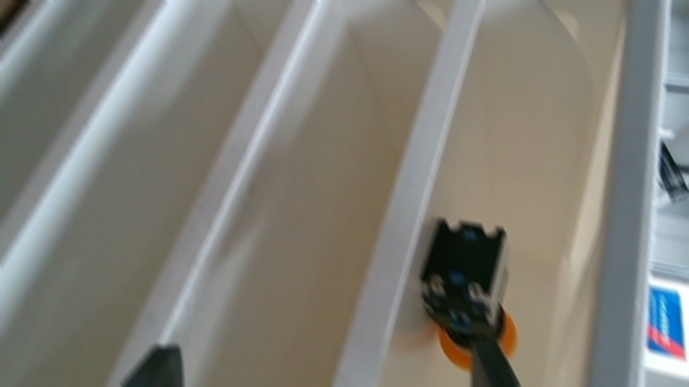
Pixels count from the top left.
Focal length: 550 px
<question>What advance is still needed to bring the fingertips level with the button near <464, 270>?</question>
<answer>The approach-axis offset between the TCP and the button near <464, 270> is 57 millimetres.</answer>
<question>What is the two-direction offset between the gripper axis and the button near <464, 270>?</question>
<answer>Before approaching the button near <464, 270>, the arm must first move 50 millimetres right and 10 millimetres up.</answer>
